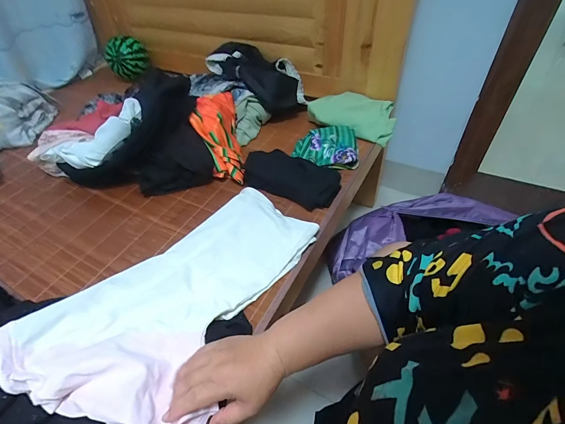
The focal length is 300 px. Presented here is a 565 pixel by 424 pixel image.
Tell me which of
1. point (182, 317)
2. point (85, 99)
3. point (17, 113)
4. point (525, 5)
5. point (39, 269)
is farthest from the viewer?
point (85, 99)

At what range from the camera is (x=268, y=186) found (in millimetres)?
659

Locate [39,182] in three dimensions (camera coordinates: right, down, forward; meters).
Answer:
(-0.633, -0.075, 0.792)

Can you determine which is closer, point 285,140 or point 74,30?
point 285,140

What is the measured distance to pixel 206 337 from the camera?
42.7 centimetres

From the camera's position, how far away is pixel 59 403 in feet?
1.224

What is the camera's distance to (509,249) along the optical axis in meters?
0.247

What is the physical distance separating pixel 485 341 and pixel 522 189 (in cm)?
149.1

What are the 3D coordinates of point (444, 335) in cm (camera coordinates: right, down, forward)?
(13.8, 10.6, 26.0)

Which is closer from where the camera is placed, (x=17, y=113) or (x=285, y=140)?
(x=285, y=140)

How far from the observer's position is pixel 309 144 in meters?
0.714

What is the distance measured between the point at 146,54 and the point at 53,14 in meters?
0.353

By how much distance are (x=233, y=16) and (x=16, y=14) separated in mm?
775

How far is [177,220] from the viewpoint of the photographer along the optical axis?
0.643 meters

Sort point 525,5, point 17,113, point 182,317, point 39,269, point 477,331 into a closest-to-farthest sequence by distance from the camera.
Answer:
point 477,331 < point 182,317 < point 39,269 < point 525,5 < point 17,113

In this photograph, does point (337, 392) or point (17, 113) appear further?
point (17, 113)

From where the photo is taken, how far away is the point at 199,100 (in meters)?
0.765

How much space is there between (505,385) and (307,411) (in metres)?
0.665

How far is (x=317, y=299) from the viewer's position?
389 millimetres

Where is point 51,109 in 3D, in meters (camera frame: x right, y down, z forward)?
(-0.792, -0.350, 1.045)

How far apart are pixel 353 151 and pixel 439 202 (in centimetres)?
34.7

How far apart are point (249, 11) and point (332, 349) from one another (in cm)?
100.9

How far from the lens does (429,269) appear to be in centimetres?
31.8
